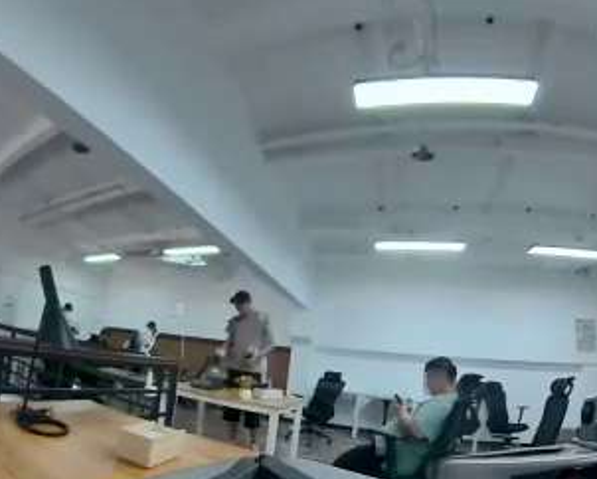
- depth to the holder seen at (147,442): 58.3 cm
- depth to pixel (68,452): 51.5 cm
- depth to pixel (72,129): 143.8 cm
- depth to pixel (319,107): 325.8 cm
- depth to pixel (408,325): 516.9 cm
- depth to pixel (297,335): 551.0 cm
